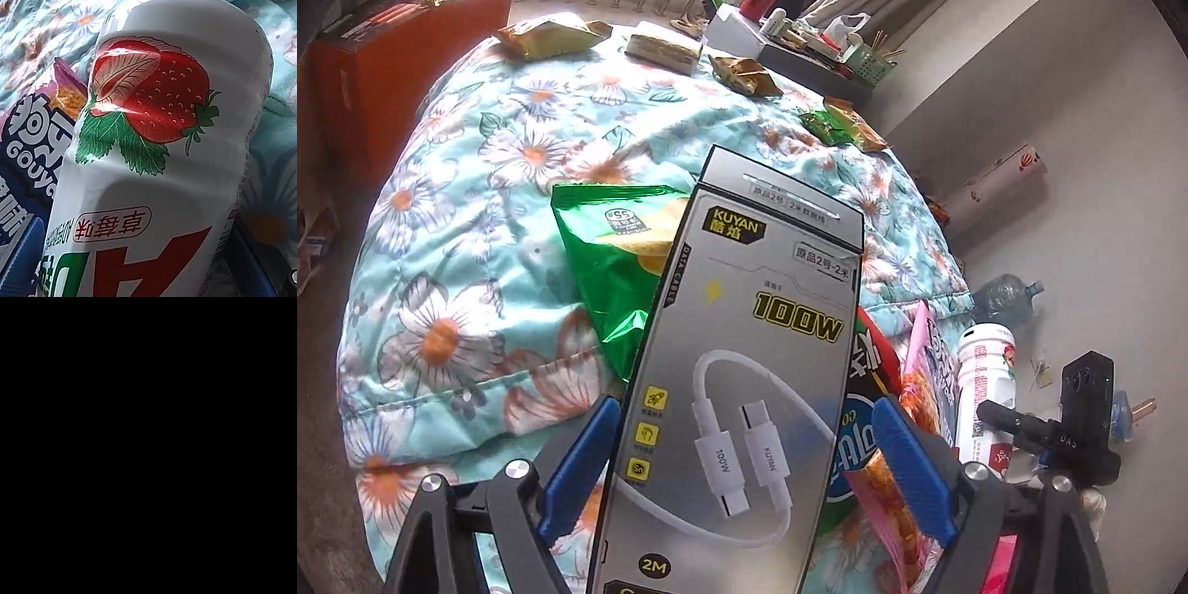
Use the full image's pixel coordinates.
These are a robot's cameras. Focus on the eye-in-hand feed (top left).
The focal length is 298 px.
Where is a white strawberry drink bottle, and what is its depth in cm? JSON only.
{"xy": [155, 185], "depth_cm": 7.7}
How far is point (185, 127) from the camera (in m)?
0.08
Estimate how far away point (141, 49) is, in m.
0.08
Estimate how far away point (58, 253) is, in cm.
8.3
